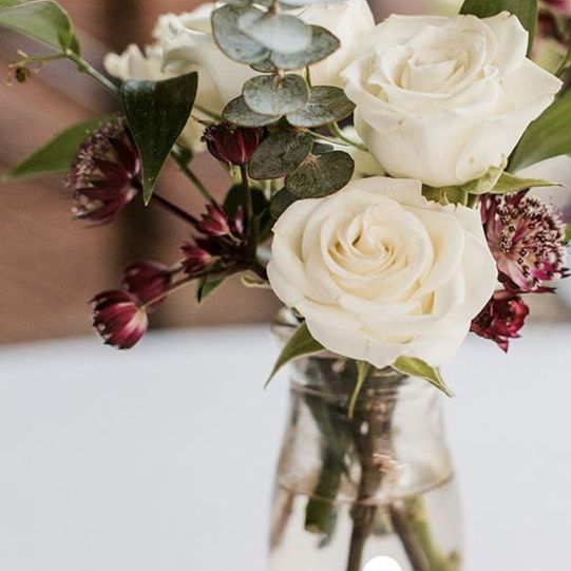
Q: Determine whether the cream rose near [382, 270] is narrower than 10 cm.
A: Yes
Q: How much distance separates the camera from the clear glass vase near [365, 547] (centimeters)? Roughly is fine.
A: The depth is 72 cm.
